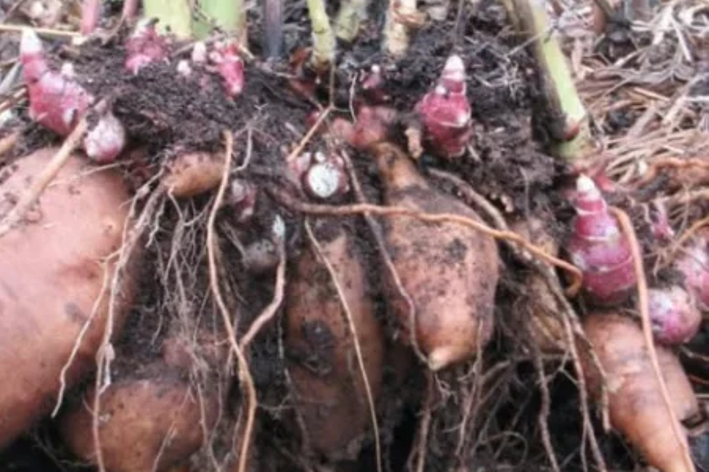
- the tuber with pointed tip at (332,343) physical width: 50 mm.
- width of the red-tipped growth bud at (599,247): 29 mm.
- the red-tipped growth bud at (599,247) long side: 66 mm.
